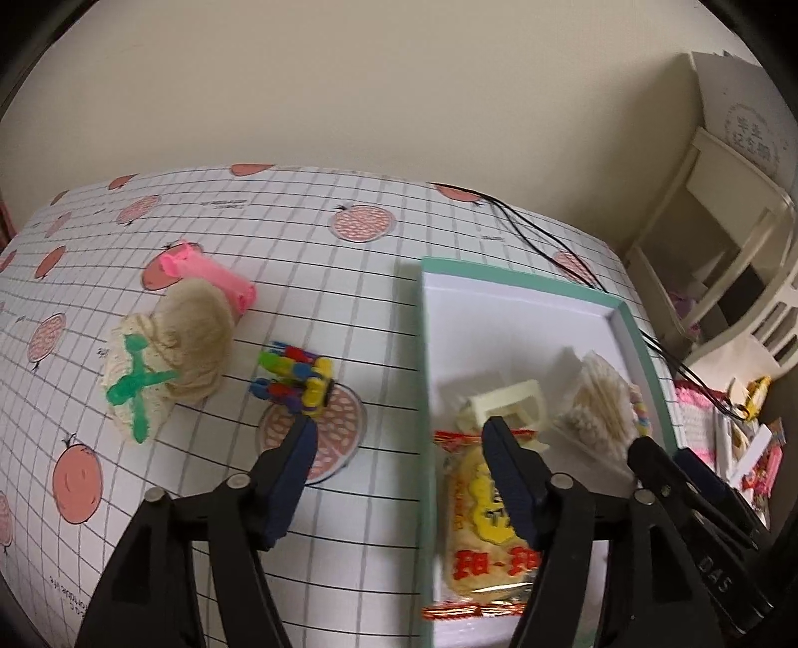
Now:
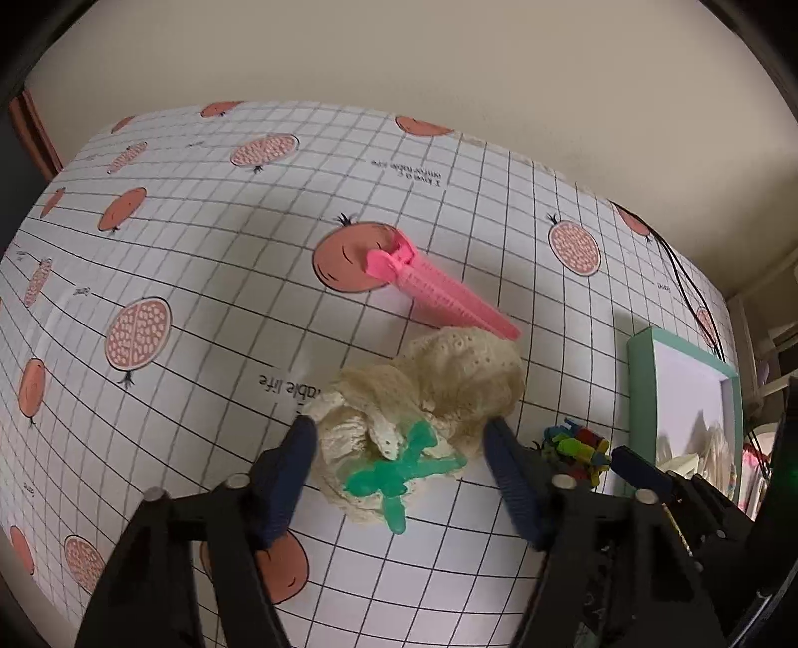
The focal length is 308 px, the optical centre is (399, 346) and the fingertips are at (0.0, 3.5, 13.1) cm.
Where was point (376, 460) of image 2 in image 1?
[123, 376]
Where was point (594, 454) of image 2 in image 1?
[296, 366]
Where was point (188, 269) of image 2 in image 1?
[78, 294]
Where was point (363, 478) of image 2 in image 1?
[115, 389]
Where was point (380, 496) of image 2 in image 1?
[132, 409]
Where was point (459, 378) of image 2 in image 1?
[175, 312]
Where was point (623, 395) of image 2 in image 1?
[404, 333]
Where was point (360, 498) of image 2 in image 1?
[118, 408]
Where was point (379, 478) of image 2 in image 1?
[125, 388]
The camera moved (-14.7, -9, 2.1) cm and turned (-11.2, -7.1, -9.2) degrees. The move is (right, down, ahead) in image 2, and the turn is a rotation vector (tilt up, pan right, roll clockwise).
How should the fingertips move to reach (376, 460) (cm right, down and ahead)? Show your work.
Match in image 1: (123, 376)
Lens distortion: too large to triangulate
Depth by eye ≈ 13.8 cm
Right of the camera ≈ -1.1 cm
Down from the camera ≈ 5.4 cm
From the fingertips = (right, down, depth) - fingertips = (-1.1, 5.4, 13.8) - (0.0, 3.5, 13.1) = (-1.1, 1.9, 0.7) cm
Would closing now pinch that exact spot? no
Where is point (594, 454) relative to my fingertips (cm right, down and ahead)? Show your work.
Match in image 1: (296, 366)
Lens distortion: too large to triangulate
Depth by eye ≈ 14.4 cm
Right of the camera ≈ 11.3 cm
Down from the camera ≈ 6.2 cm
From the fingertips = (right, down, depth) - fingertips = (11.3, 6.2, 14.4) - (0.0, 3.5, 13.1) = (11.3, 2.7, 1.3) cm
Would closing now pinch that exact spot? no
